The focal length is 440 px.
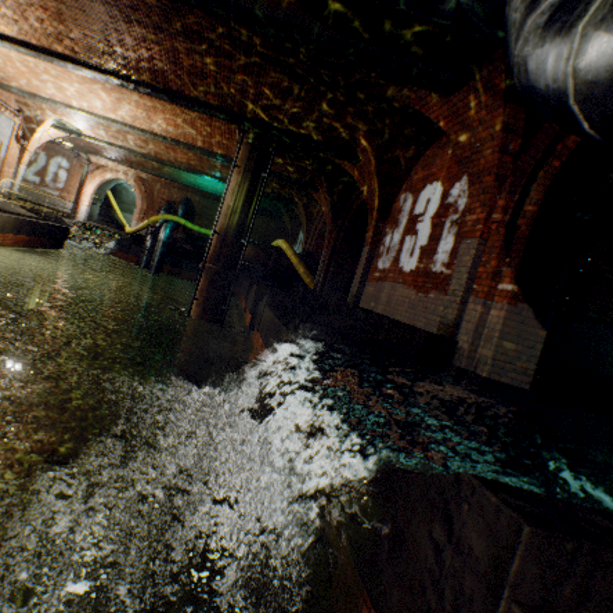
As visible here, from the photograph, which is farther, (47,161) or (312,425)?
(47,161)

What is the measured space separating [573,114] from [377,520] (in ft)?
7.75

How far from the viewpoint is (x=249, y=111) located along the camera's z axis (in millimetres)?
10416

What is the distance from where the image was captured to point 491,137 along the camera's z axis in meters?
6.52

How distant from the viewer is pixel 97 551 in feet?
27.2

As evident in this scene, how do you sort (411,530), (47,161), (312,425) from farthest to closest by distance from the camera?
1. (47,161)
2. (312,425)
3. (411,530)

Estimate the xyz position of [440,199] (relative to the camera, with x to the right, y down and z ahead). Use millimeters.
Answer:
(2567, -2119, 8852)

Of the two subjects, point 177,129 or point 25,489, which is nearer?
point 25,489

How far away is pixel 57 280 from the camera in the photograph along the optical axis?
2640 cm

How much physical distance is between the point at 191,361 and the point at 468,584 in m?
12.3

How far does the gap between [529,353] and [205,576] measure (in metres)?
6.23

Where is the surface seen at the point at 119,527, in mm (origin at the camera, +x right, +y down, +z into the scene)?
(-3879, 4511, 9096)

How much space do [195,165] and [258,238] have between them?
450 inches

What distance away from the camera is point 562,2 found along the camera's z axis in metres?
1.78

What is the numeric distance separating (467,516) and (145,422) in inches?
554

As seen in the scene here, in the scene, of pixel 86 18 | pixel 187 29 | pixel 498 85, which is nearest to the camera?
pixel 498 85

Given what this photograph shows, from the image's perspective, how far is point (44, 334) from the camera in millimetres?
19435

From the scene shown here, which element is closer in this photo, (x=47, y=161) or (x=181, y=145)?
(x=181, y=145)

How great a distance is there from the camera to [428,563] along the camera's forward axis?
7.42 feet

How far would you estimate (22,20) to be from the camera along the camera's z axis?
8721 millimetres

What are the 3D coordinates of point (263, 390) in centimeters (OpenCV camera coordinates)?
(-82, 149, 808)

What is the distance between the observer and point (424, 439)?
4.78 metres

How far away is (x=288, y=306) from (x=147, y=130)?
8701mm
